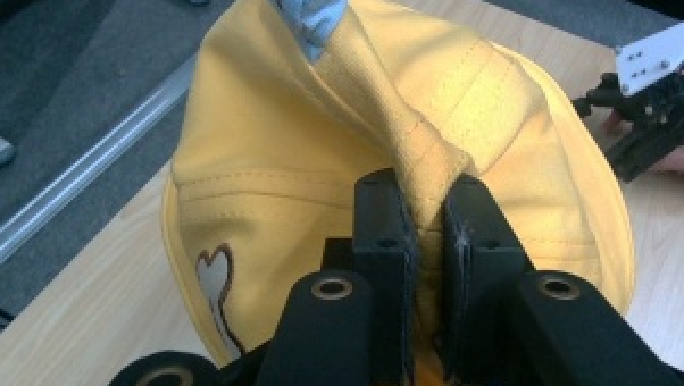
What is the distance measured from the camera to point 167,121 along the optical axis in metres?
1.371

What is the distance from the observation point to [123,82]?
1.444 m

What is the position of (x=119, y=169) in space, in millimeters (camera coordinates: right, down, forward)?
(-568, -61, 1297)

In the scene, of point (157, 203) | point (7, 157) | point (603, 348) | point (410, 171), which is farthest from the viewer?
point (7, 157)

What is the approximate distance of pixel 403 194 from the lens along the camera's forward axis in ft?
0.324

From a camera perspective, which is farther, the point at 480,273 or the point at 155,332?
the point at 155,332

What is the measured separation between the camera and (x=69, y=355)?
44.2 centimetres

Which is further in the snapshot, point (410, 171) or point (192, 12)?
point (192, 12)

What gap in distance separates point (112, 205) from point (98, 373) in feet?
2.929

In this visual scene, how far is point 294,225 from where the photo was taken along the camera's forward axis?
0.125 metres

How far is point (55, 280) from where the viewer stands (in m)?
0.480

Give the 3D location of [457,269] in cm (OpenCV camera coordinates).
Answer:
(1.9, 1.3, 8.1)

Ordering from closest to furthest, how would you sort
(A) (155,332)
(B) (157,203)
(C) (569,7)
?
(A) (155,332)
(B) (157,203)
(C) (569,7)

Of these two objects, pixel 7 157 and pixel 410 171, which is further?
pixel 7 157

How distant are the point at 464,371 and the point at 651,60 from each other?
426mm

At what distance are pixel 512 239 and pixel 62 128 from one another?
1.519 m

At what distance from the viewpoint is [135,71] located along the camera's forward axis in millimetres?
1466

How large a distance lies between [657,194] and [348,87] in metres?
0.501

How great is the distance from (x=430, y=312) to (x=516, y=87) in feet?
0.233

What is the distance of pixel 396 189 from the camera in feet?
0.327

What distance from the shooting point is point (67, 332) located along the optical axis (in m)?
0.453

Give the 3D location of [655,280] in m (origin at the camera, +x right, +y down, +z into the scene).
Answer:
(0.292, 0.082, 0.440)

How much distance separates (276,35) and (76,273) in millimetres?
452
